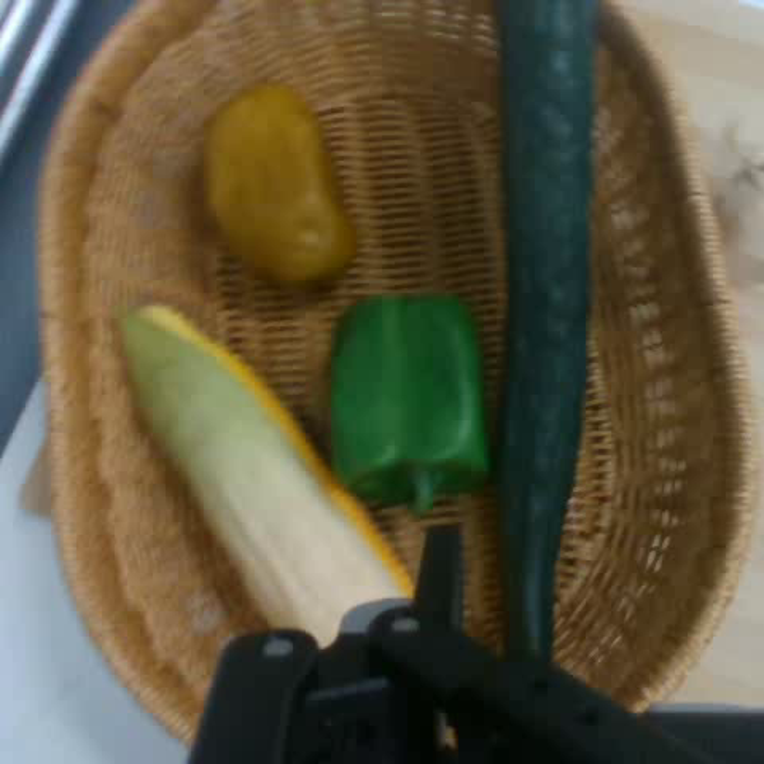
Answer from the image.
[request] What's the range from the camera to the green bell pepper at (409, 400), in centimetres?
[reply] 36.8cm, roughly.
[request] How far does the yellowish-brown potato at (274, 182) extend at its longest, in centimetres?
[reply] Looks like 8.4cm.
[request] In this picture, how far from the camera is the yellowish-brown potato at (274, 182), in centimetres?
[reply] Around 40.2cm.
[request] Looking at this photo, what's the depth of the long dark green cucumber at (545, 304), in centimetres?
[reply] Looks like 35.4cm.
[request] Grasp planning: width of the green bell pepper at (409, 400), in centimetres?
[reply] 5.9cm
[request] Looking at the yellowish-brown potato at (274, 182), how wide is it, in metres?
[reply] The yellowish-brown potato at (274, 182): about 0.056m.
